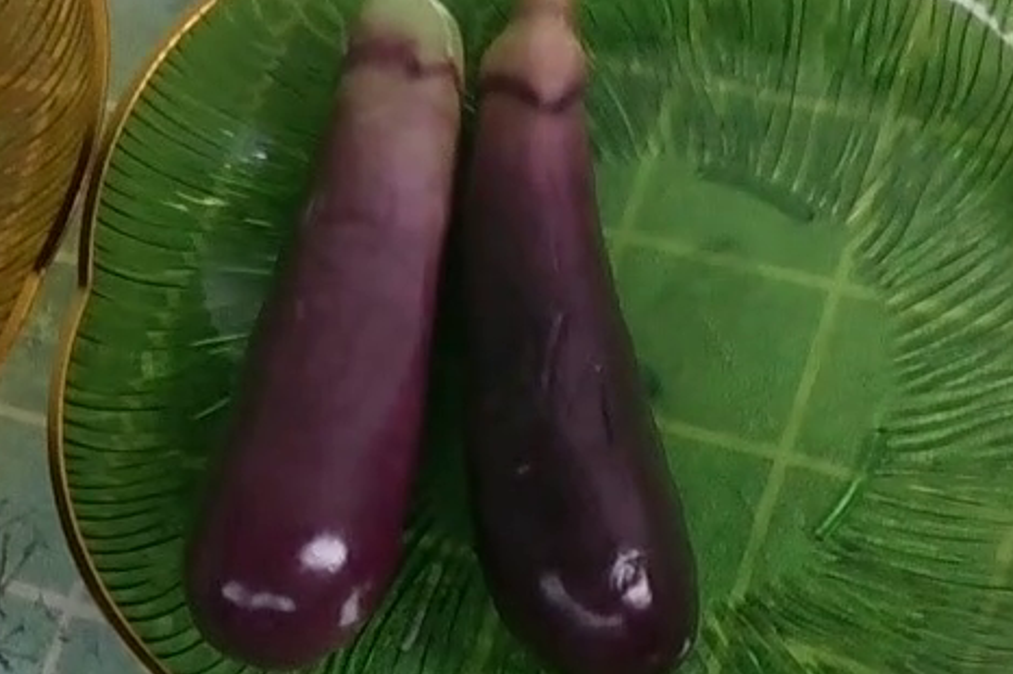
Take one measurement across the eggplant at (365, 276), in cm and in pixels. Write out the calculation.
Real span ≈ 15.3 cm
Edges: (265, 668), (437, 1)
Span in the image = sqrt((437 - 265)^2 + (668 - 1)^2) = 689 px
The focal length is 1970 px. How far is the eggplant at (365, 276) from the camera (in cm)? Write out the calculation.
Distance = focal length * real span / span in the image = 1970 * 15.3 / 689 = 43.7 cm
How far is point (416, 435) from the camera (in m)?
0.413
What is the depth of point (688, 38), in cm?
44.3
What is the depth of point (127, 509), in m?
0.427
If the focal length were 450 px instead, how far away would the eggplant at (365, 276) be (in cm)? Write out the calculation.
Distance = focal length * real span / span in the image = 450 * 15.3 / 689 = 10.0 cm
